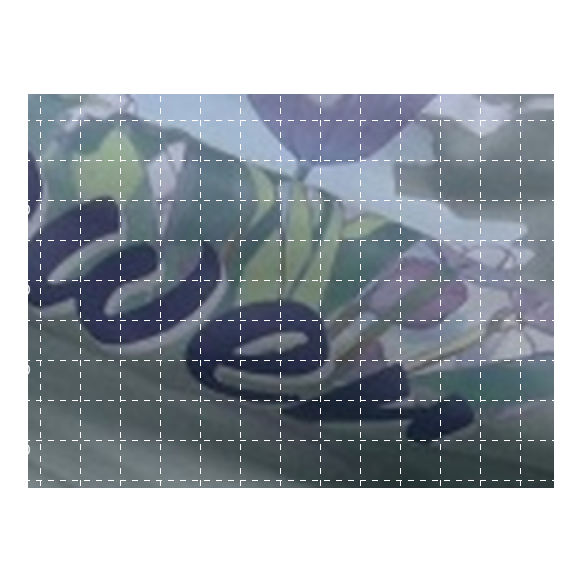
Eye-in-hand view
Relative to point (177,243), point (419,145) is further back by 5.5 cm.
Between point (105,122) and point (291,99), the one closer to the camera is point (105,122).
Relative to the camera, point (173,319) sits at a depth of 11.2 cm.
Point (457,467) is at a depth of 12.7 cm.
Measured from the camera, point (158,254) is 11.5 cm away.
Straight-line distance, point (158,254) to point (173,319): 1.0 cm.
